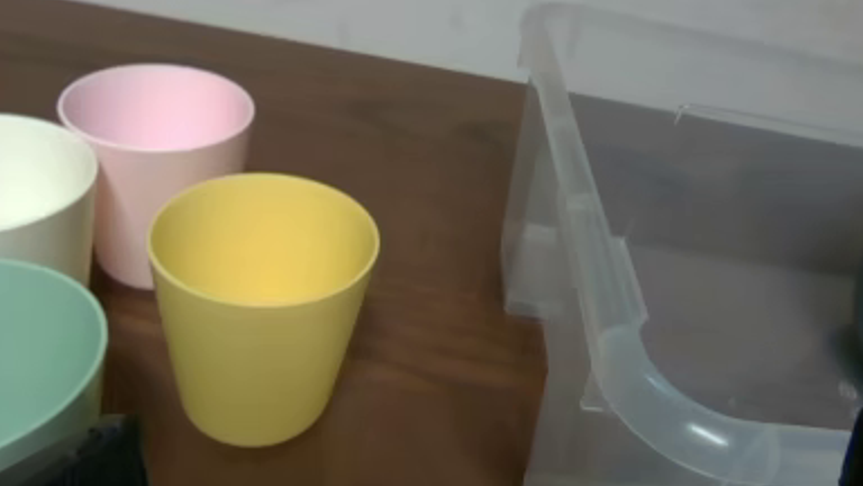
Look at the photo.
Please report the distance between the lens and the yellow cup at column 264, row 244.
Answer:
~0.292 meters
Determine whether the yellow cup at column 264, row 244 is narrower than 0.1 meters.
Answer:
Yes
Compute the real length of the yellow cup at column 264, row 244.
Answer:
~0.099 meters
